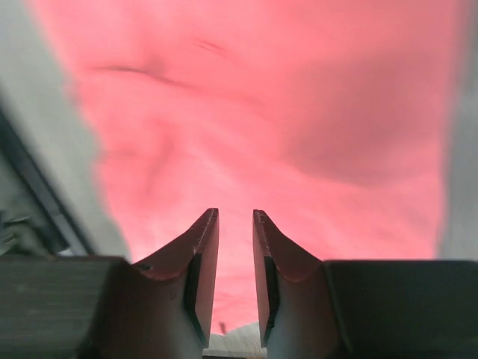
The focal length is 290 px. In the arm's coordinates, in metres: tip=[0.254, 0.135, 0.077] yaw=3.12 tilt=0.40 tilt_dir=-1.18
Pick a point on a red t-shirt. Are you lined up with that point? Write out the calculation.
Red t-shirt: pixel (299, 110)
Spot straight below the gripper: (250, 163)
Gap right in the image ≈ 0.029 m
Gap up in the image ≈ 0.039 m
Image right, in the arm's axes = (cos(yaw), sin(yaw)) = (cos(3.12), sin(3.12)) = (-1.000, 0.022)
Image up, in the arm's axes = (-sin(yaw), cos(yaw)) = (-0.022, -1.000)
Move = gap right × image right + gap up × image up = 0.029 × (-1.000, 0.022) + 0.039 × (-0.022, -1.000) = (-0.030, -0.038) m
New position = tip + move = (0.254, 0.135) + (-0.030, -0.038) = (0.224, 0.097) m
Length of the move = √((-0.030)² + (-0.038)²) = 0.048 m
Lined up (within 0.02 m)? 0.048 ≥ 0.02, so no
